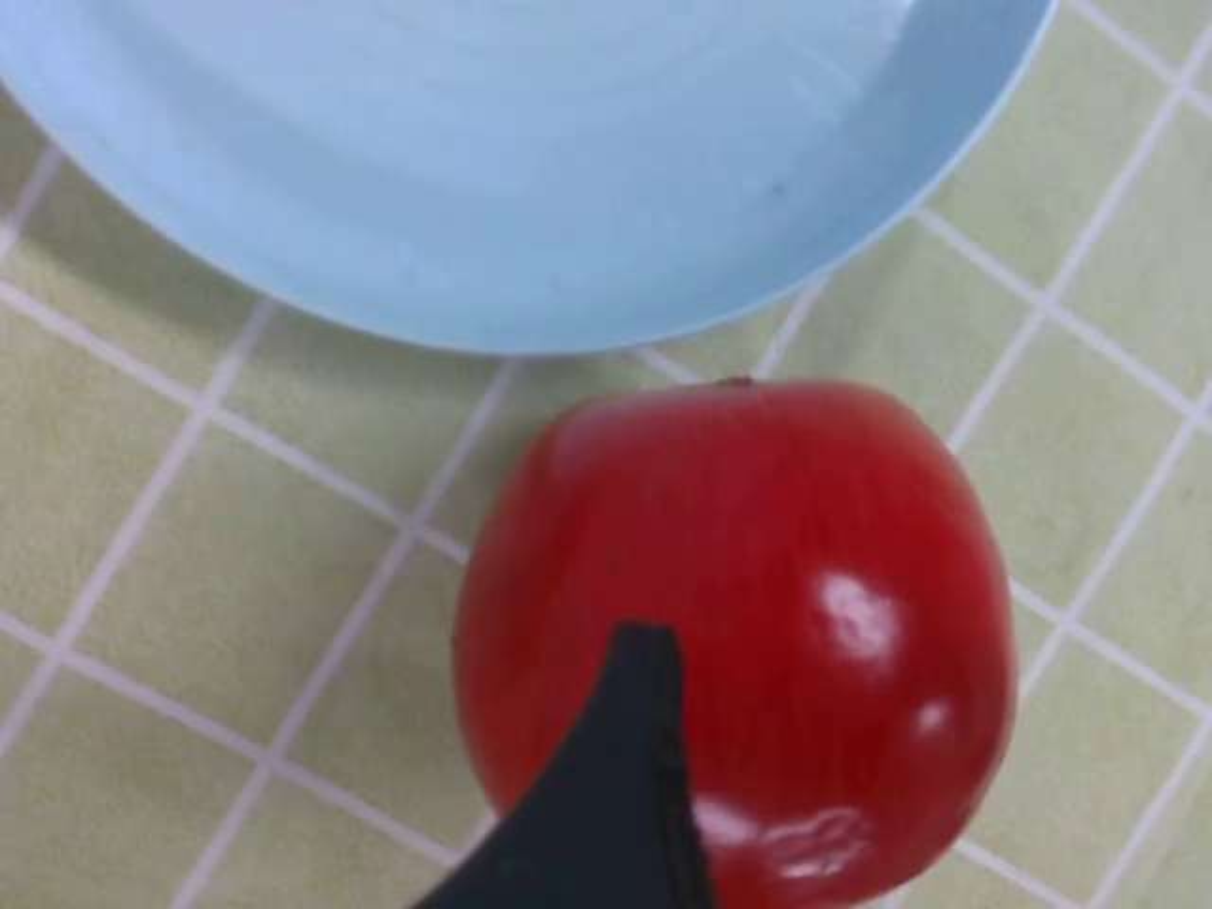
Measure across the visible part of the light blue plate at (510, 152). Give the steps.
True span ≈ 13.0 cm
Opposite edges: (93, 178), (940, 178)
Span in the image = 940 - 93 = 847 px
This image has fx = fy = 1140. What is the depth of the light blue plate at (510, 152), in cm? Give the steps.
Distance from the camera = focal length × true span / span in the image = 1140 × 13.0 / 847 = 17.5 cm
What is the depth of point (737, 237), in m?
0.20
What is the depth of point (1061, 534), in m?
0.22
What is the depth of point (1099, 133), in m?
0.21
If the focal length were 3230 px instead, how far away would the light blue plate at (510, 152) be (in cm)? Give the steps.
Distance from the camera = focal length × true span / span in the image = 3230 × 13.0 / 847 = 49.6 cm
